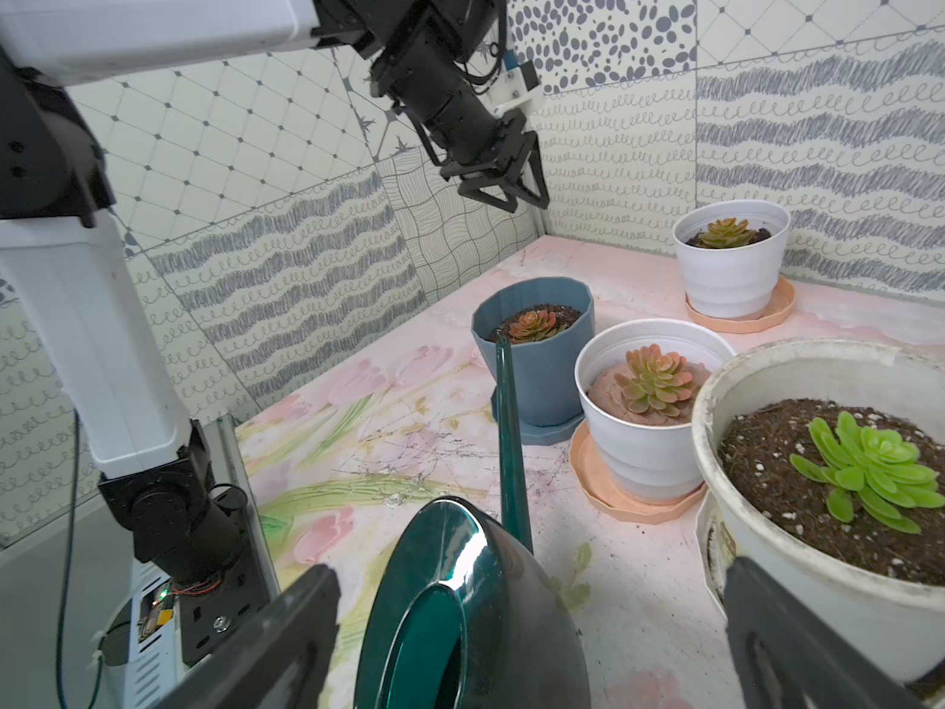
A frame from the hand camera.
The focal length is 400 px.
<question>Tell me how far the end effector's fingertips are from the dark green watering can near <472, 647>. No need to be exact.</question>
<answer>0.12 metres.</answer>
